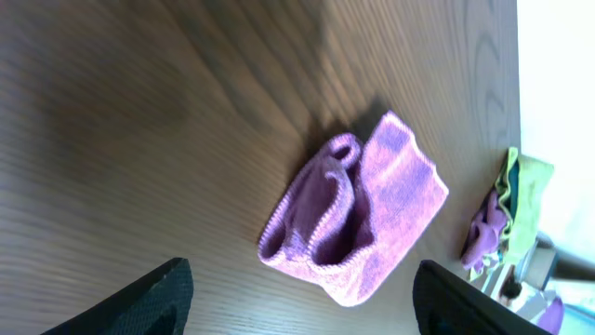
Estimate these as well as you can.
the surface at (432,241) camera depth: 44.4 cm
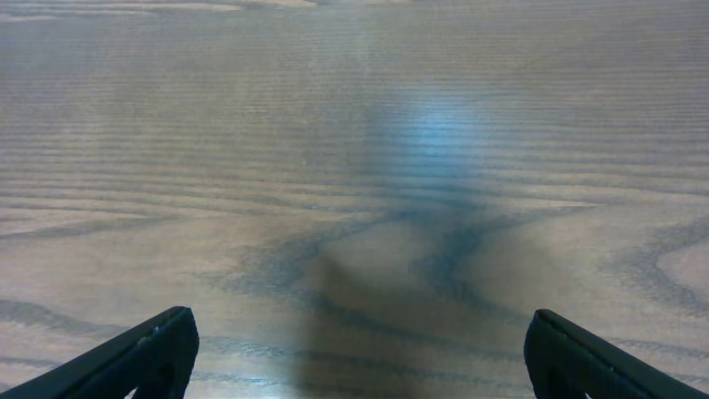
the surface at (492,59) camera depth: 25.3 cm
